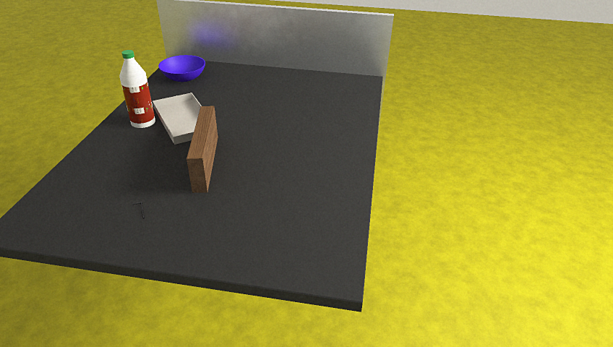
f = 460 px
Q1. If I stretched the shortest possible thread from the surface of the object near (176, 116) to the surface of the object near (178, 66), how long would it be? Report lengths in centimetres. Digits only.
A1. 10

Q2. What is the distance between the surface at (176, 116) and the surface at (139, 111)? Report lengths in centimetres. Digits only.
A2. 12

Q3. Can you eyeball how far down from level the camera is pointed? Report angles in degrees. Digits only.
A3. 37

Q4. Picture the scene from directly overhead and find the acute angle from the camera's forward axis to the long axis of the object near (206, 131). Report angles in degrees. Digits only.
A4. 4

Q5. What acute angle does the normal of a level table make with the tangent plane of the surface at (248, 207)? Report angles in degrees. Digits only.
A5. 90

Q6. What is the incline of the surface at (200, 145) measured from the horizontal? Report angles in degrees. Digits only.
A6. 1

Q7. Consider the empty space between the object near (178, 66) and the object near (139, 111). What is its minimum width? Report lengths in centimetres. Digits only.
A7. 20

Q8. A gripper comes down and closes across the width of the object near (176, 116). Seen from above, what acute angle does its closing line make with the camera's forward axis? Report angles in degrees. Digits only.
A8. 62

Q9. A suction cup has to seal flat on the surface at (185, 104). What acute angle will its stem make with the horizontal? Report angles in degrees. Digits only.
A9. 88

